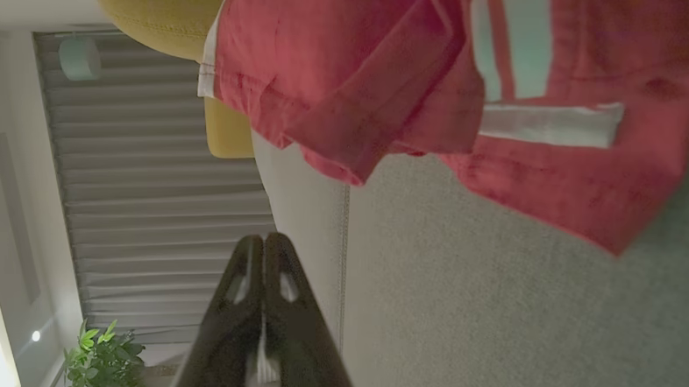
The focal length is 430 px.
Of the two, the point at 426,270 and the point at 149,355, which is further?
the point at 149,355

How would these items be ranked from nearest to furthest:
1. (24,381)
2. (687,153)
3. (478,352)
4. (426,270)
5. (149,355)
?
(687,153), (478,352), (426,270), (24,381), (149,355)

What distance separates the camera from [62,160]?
3482 millimetres

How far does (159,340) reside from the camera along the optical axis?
4.132m

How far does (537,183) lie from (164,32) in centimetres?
48.6

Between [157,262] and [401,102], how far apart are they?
4258 mm

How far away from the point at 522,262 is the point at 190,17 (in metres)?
0.458

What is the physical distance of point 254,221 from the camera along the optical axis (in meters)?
4.015

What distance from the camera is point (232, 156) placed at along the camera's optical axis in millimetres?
2984

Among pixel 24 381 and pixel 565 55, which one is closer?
pixel 565 55

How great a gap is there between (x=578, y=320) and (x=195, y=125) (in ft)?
12.576

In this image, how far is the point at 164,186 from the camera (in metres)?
3.747

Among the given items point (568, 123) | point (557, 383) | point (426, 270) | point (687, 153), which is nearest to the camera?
point (687, 153)

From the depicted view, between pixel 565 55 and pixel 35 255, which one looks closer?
pixel 565 55

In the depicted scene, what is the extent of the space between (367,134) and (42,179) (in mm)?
4213

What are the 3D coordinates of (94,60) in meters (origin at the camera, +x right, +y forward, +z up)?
(-1.817, 2.919, 0.985)

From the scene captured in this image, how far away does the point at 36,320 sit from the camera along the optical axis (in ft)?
11.242

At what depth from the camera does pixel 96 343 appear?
3.260 metres

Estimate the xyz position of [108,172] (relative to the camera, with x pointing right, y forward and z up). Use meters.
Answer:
(-2.120, 3.600, 0.195)

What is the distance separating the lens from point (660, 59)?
10.0 cm

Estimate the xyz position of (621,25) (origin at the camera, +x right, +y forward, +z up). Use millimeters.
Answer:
(57, 102, 35)

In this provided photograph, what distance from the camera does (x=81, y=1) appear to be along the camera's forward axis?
1.885 m

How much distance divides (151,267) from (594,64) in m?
4.334
